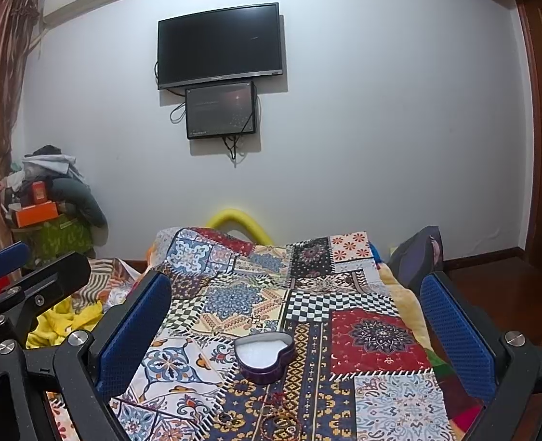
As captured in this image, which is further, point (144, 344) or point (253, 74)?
point (253, 74)

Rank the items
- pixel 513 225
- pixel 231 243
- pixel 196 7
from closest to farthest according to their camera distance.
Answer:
pixel 231 243, pixel 196 7, pixel 513 225

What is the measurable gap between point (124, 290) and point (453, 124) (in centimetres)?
185.2

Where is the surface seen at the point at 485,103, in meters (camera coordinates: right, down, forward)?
(1.346, -0.710, 1.405)

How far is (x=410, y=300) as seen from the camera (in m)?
0.664

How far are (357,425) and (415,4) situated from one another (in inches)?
77.80

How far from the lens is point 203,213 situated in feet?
5.647

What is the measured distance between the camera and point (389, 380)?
0.352m

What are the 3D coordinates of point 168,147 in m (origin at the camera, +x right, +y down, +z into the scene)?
(-0.604, -0.413, 1.632)

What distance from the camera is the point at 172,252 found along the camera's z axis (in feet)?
2.880

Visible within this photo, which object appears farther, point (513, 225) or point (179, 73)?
point (513, 225)

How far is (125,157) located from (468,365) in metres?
1.911

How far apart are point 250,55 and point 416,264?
4.644ft

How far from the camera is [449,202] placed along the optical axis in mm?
1603

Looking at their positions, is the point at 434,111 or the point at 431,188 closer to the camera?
the point at 434,111

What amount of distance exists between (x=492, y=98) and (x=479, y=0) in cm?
71.2

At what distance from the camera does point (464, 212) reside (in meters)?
1.613

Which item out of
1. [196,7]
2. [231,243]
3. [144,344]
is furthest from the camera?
[196,7]

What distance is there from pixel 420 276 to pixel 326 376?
4.029 feet

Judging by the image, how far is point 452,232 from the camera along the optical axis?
1656mm

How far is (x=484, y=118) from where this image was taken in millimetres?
1434

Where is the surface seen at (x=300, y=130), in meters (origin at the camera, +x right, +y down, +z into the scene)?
(0.156, -0.486, 1.554)

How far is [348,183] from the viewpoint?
1614 mm
